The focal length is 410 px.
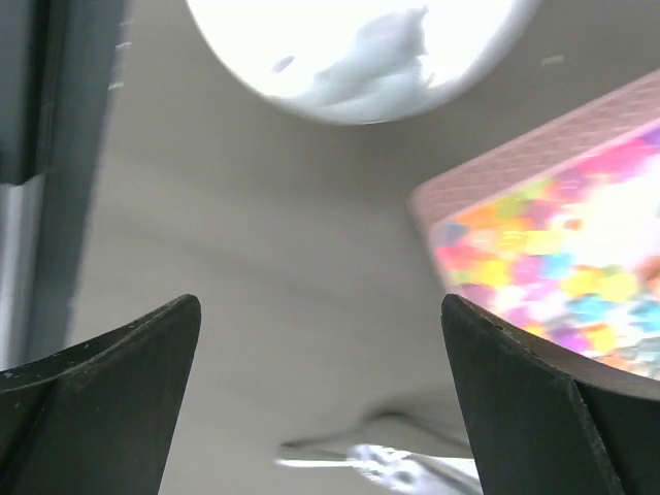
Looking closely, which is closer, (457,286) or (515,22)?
(515,22)

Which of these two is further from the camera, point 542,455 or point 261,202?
point 261,202

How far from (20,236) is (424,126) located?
252 millimetres

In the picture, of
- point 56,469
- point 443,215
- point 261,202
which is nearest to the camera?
point 56,469

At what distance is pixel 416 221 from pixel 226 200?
0.110 metres

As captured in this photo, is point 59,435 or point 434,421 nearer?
point 59,435

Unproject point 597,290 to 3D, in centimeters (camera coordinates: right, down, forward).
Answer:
(16.5, 2.4, 24.7)

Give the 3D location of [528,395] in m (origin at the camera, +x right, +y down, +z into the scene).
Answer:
(0.043, 0.031, 0.086)

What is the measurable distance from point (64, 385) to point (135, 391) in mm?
28

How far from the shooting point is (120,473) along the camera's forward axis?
0.092 m

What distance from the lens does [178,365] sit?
0.418 feet

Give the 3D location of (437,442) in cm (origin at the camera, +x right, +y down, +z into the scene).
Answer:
(7.5, 13.3, 27.9)

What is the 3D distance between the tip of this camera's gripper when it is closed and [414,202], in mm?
104

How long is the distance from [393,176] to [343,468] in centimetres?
26.3

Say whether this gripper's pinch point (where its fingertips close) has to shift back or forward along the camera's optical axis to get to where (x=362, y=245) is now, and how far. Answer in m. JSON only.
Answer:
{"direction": "forward", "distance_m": 0.095}

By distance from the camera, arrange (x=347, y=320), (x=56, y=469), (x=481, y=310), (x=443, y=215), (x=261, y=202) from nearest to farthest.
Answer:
1. (x=56, y=469)
2. (x=481, y=310)
3. (x=443, y=215)
4. (x=261, y=202)
5. (x=347, y=320)

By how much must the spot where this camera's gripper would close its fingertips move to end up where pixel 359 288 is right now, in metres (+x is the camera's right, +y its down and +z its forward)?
(0.023, 0.004, 0.110)

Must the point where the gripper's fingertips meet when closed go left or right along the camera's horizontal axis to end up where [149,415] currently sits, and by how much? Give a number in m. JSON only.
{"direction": "left", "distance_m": 0.044}

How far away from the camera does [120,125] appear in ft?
0.700

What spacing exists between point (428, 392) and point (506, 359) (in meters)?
0.222

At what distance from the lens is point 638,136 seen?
199mm

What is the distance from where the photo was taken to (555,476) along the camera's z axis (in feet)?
0.251

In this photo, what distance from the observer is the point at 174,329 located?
0.124m

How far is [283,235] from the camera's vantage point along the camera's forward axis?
0.796 feet

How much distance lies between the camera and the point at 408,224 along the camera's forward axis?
0.237 metres

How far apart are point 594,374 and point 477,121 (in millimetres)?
160

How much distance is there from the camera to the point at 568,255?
0.767 feet
